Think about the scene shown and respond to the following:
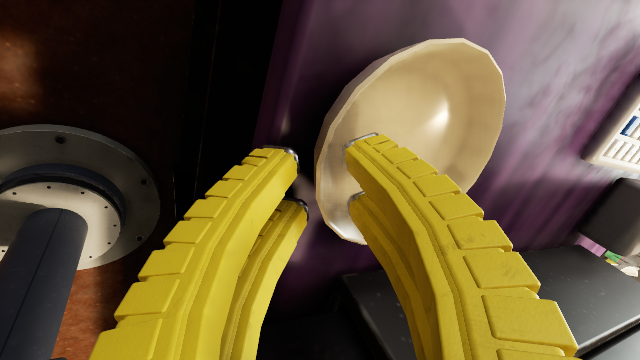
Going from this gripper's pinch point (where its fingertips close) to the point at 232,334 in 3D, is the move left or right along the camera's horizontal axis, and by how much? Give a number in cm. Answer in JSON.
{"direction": "left", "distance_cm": 3.1}

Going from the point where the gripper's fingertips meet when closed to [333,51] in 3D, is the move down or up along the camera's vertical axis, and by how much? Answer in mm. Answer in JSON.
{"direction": "up", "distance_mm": 58}

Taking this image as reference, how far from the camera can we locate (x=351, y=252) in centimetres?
21.1

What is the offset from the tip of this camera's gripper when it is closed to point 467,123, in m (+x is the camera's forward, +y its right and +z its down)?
(0.026, 0.083, -0.035)

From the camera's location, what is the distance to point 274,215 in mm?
143

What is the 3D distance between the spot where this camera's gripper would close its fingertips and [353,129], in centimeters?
3.2

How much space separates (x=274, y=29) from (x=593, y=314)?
0.531 m

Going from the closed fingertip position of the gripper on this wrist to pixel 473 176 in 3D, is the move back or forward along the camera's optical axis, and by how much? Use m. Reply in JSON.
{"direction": "forward", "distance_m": 0.032}

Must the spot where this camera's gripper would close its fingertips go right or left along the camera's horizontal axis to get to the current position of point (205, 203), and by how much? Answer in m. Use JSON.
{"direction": "left", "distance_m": 0.043}

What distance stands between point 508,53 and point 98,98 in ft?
3.427

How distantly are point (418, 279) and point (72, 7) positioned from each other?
104.3 cm

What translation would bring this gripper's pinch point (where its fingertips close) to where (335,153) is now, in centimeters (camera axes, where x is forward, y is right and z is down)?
(0.9, 0.6, -1.6)

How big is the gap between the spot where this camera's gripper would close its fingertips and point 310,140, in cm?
2.3

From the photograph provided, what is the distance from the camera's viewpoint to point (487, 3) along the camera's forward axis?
0.149m

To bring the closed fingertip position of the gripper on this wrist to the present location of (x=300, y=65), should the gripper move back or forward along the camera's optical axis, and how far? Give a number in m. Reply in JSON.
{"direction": "back", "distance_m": 0.020}

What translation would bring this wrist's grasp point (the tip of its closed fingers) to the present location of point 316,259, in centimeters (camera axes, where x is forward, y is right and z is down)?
(5.3, -0.5, 5.1)

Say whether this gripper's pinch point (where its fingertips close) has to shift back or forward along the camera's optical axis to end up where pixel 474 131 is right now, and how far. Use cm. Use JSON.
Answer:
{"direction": "forward", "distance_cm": 2.6}

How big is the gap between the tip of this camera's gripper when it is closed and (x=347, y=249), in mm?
78

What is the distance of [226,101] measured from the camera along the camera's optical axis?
1.689 feet

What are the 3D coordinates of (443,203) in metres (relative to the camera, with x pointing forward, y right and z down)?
(0.089, 0.037, 0.007)
